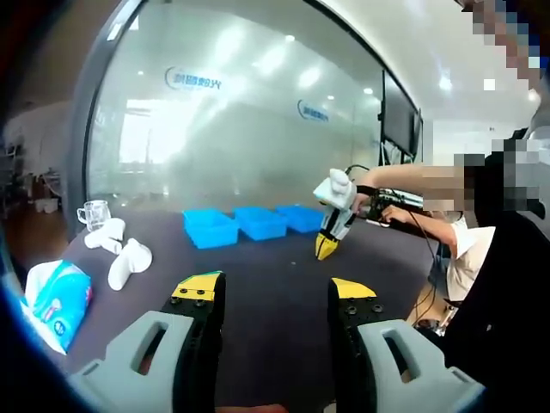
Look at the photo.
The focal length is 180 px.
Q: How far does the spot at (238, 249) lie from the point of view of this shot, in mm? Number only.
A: 428
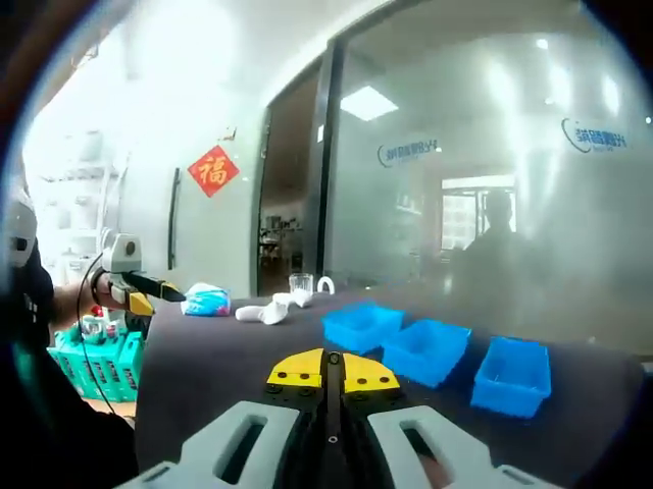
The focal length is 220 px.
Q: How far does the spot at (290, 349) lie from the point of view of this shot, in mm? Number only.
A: 385
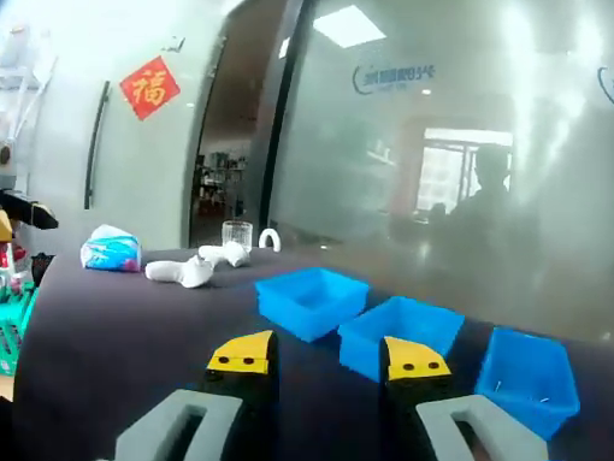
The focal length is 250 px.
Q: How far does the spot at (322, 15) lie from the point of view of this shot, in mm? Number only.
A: 699
